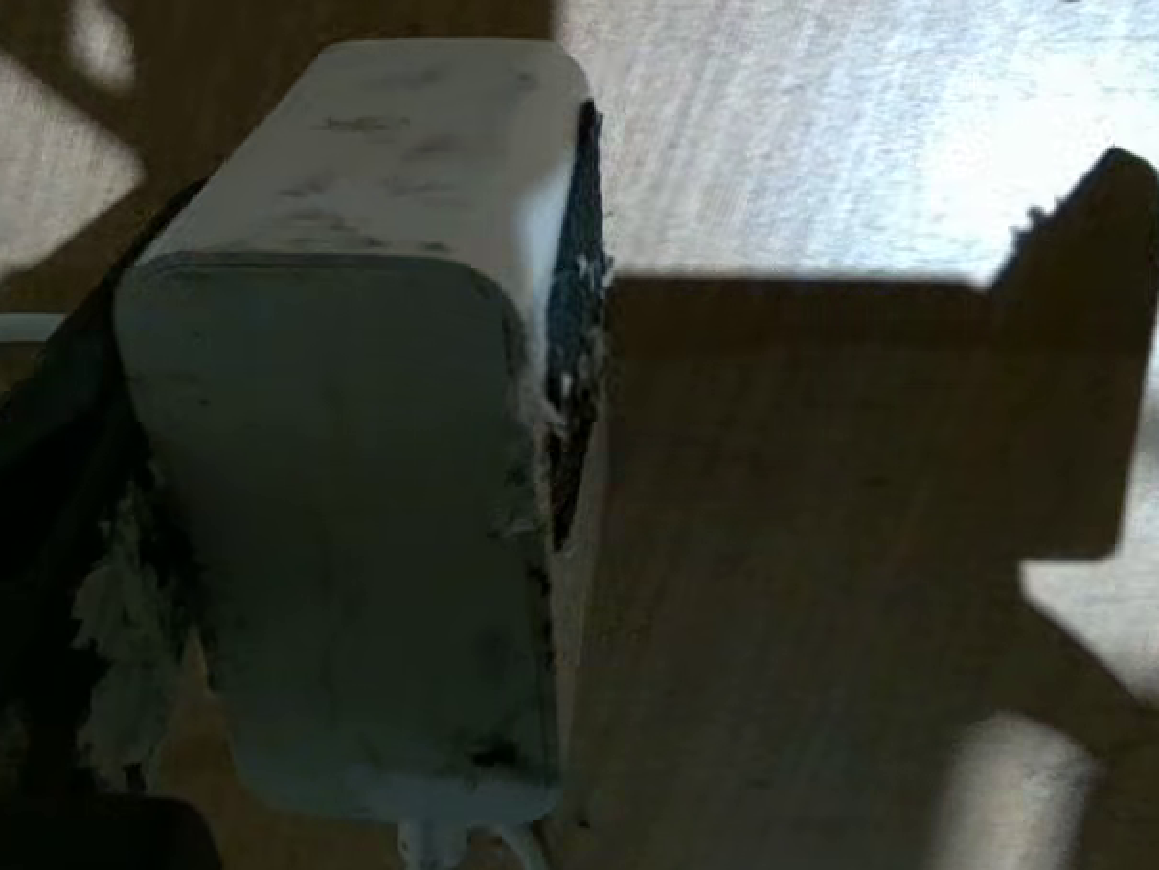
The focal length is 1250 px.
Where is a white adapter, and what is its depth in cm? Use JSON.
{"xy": [364, 297], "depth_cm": 8.0}
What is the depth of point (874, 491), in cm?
14.0
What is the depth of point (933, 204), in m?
0.13
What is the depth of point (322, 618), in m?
0.09
